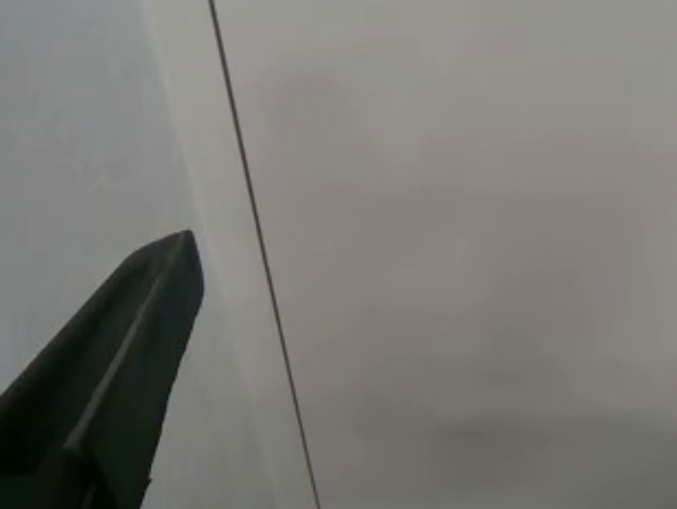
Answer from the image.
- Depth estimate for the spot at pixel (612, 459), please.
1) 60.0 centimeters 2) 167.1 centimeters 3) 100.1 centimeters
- 1
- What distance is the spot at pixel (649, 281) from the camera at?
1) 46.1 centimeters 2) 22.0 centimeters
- 1
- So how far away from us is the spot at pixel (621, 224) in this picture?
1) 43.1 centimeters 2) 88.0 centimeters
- 1
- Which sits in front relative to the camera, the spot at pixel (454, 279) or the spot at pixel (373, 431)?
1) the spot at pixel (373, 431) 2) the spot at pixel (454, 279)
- 2
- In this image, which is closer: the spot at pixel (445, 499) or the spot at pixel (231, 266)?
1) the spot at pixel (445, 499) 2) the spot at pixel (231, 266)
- 2
